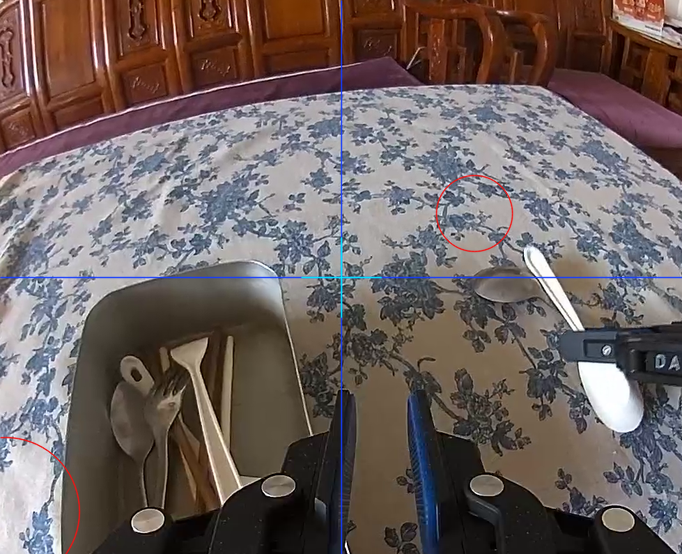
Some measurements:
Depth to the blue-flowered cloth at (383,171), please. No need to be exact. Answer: 44 cm
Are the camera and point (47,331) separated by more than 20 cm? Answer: Yes
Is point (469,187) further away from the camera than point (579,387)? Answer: Yes
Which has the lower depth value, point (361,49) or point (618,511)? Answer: Point (618,511)
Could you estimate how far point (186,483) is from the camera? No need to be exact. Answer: 20 cm
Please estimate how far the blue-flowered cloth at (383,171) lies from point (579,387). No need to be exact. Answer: 29 cm
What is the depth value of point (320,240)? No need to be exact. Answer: 35 cm
